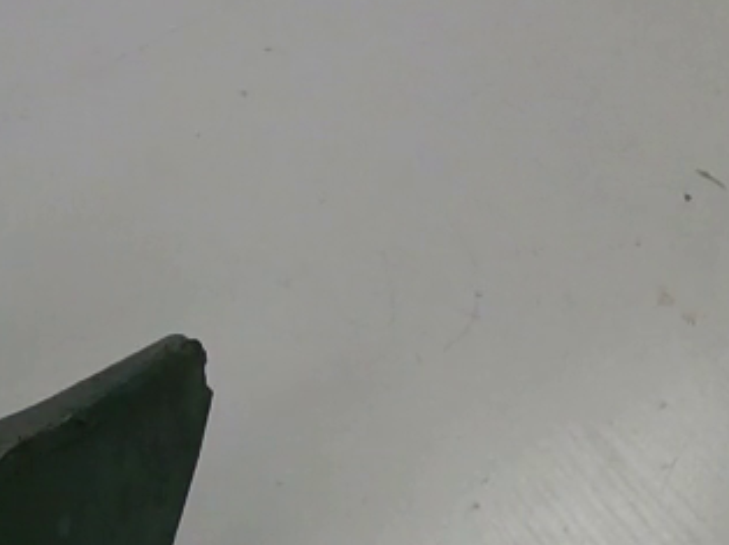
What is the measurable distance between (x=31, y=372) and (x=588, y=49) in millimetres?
290

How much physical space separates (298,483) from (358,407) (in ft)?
0.12

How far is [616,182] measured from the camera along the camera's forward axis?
0.41 meters

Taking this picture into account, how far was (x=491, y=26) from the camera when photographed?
0.44 metres

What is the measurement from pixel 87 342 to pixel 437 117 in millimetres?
180

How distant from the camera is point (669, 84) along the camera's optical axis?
0.43 m

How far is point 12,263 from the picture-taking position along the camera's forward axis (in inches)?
15.53

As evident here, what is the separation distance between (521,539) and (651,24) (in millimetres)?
263

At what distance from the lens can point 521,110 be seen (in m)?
0.42

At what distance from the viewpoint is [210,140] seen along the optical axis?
1.372 ft

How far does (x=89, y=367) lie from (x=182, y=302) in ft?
0.14

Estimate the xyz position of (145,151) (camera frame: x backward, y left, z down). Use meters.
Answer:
(-0.416, 0.096, -0.054)

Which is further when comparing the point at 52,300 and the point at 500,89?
the point at 500,89

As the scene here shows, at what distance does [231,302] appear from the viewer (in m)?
0.39

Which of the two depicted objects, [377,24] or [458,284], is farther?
[377,24]

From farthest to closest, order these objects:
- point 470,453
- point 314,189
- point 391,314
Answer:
point 314,189, point 391,314, point 470,453

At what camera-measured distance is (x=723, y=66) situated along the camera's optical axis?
43.5 cm

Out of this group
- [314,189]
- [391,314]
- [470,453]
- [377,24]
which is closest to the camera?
[470,453]

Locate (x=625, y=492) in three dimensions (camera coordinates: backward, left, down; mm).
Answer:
(-352, -103, 87)

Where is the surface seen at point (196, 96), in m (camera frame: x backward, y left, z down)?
(-0.428, 0.076, -0.081)

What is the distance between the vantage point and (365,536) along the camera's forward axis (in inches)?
13.67

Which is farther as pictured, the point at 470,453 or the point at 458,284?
the point at 458,284

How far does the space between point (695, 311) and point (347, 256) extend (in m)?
0.15
